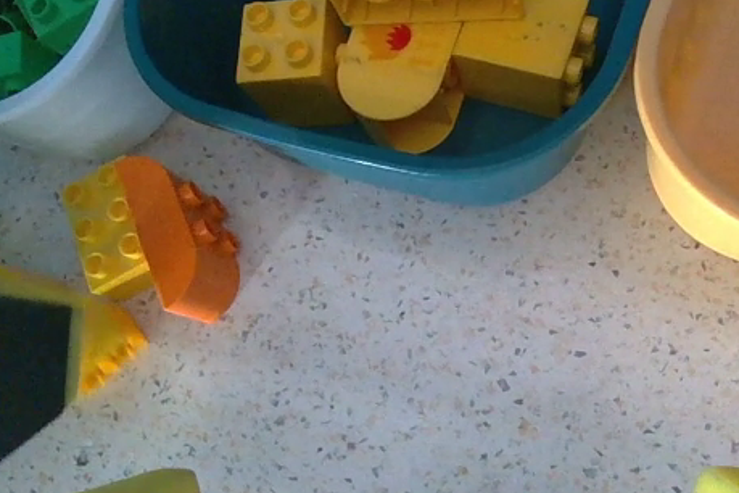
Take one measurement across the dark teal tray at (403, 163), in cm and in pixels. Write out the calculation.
True size ≈ 15.5 cm
Edge pixels: (127, 39), (635, 39)
Size in pixels = 635 − 127 = 508 px
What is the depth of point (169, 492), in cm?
8.3
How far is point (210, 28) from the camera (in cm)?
23.5
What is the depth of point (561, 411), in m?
0.214
